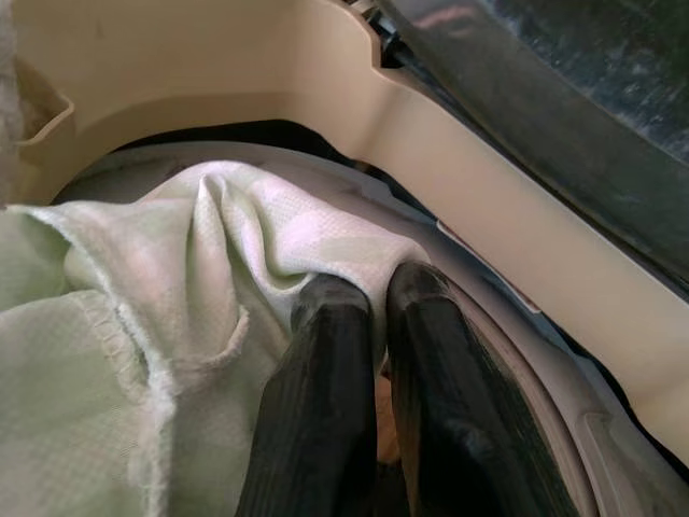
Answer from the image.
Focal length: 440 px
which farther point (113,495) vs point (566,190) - point (566,190)
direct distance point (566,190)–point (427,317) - 0.22 meters
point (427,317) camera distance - 0.07 meters
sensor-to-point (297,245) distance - 0.10 meters
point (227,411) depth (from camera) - 0.08 meters
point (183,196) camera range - 0.11 meters
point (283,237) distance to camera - 0.10 meters
